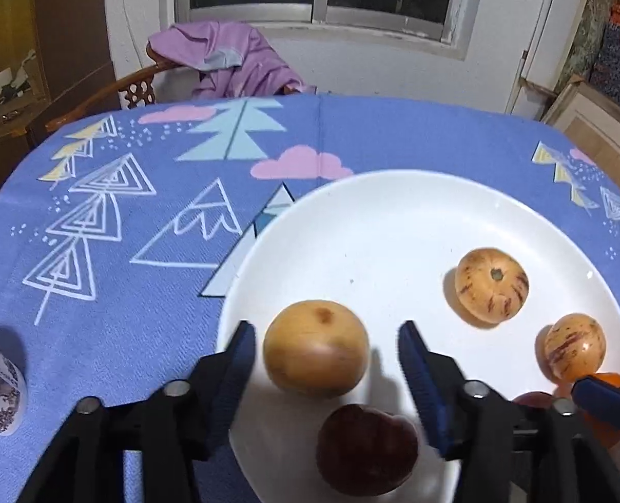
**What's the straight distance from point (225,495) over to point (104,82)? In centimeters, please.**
Somewhere around 124.7 cm.

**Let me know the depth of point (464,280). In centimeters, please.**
Maybe 16.0 cm.

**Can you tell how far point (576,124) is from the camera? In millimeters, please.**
Close to 863 mm.

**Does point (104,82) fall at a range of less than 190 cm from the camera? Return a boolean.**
true

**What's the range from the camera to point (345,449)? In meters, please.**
About 0.091 m from the camera.

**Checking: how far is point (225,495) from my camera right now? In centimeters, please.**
The depth is 10.7 cm.

